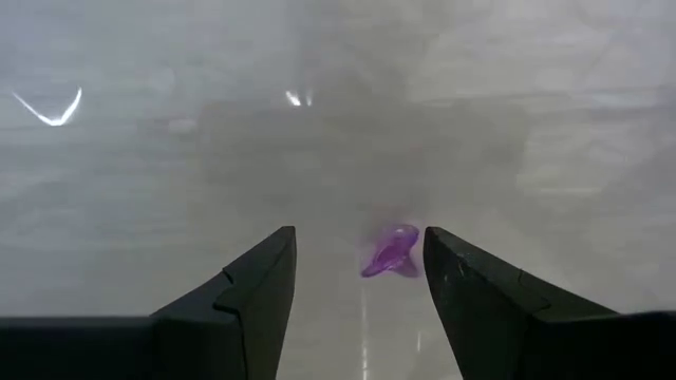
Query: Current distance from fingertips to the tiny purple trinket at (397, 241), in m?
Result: ~0.015 metres
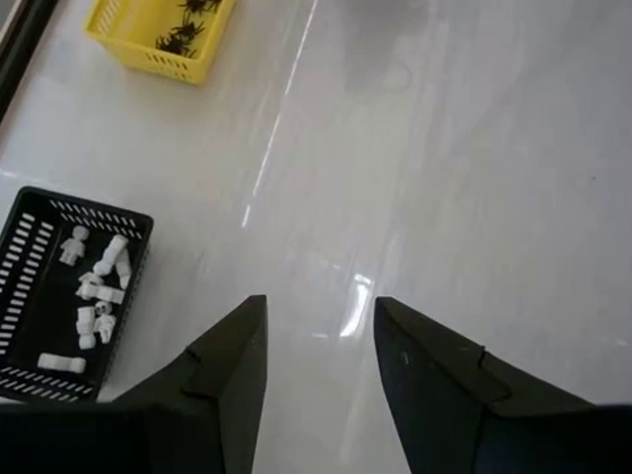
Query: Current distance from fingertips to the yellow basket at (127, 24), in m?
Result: ~0.432 metres
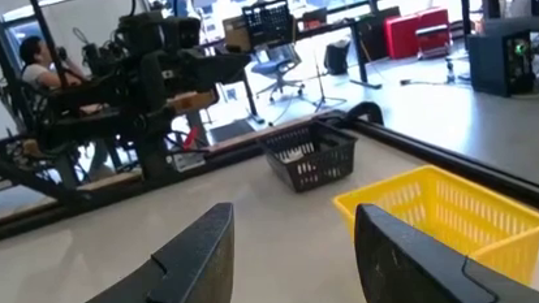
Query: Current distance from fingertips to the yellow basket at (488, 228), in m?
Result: ~0.316 metres
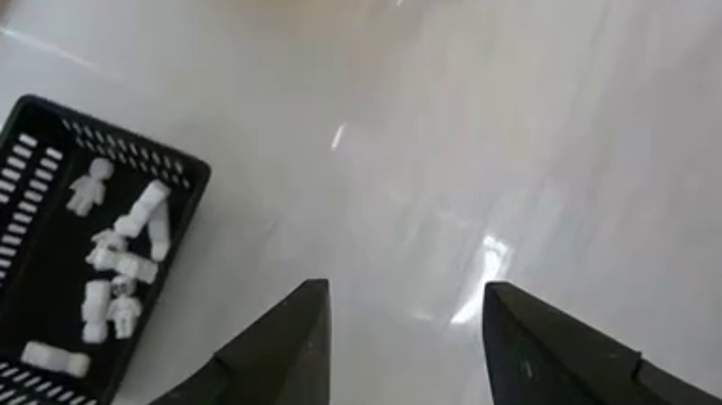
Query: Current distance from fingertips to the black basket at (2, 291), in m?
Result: ~0.325 metres
